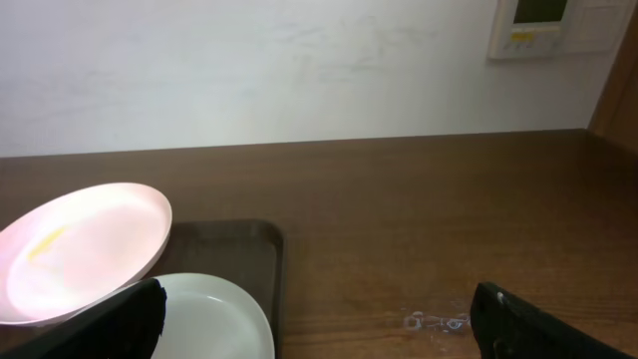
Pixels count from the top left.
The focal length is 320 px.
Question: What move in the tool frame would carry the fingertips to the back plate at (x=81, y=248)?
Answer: Left 0.273 metres, down 0.157 metres, forward 0.230 metres

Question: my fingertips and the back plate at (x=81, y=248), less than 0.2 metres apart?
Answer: No

